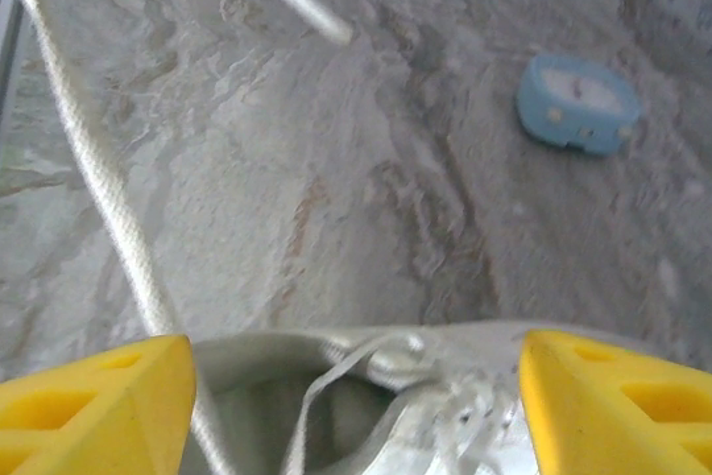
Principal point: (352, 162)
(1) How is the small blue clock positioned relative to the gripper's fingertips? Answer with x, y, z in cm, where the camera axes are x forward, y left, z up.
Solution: [33.0, -18.3, 8.4]
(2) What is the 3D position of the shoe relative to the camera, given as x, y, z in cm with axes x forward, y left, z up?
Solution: [20.2, -1.0, -9.4]
